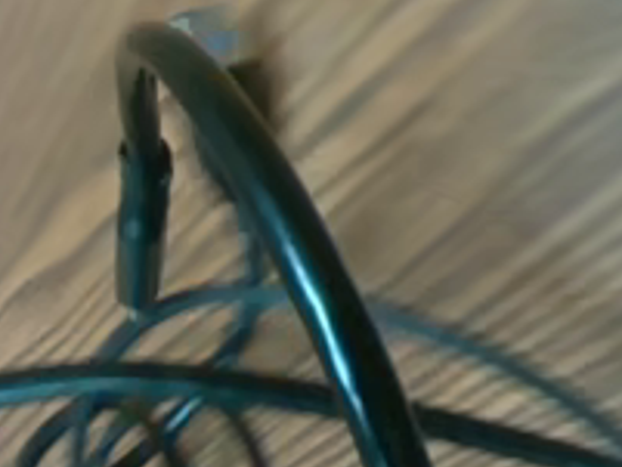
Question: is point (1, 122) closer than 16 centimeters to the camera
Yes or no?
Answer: No.

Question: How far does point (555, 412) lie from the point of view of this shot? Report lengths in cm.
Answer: 18

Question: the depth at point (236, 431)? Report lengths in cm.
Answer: 24

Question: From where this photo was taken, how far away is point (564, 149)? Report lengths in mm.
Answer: 172

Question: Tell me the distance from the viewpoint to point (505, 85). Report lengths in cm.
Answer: 18

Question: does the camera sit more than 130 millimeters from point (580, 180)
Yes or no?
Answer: Yes.

